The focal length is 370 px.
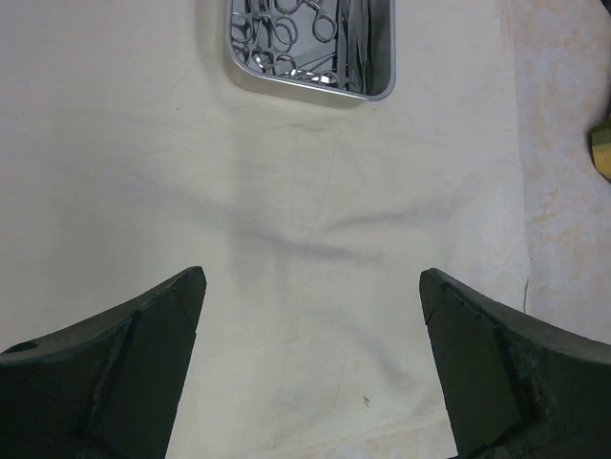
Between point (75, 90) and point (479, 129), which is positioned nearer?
point (75, 90)

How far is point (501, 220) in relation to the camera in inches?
17.78

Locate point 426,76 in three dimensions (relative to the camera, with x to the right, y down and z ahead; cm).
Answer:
(13.2, -17.5, 42.1)

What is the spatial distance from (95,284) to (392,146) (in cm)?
30.4

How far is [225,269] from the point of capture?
320 millimetres

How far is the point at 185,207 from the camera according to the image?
310 millimetres

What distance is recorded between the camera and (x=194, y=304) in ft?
0.46

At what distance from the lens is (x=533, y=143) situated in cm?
48.9

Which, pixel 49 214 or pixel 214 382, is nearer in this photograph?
pixel 49 214

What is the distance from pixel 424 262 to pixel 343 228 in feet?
0.34

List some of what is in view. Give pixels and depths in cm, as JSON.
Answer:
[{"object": "cloth", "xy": [287, 211], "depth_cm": 34.5}, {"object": "tray", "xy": [317, 65], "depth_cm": 36.5}]

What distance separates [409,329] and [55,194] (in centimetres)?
34.0

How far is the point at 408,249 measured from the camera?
39.5 centimetres

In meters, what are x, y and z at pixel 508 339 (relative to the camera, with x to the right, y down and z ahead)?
(0.044, 0.024, 0.082)

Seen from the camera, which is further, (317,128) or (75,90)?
(317,128)

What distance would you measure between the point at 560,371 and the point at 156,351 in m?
0.10

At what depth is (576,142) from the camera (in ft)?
1.73

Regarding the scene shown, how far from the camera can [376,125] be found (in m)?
0.39
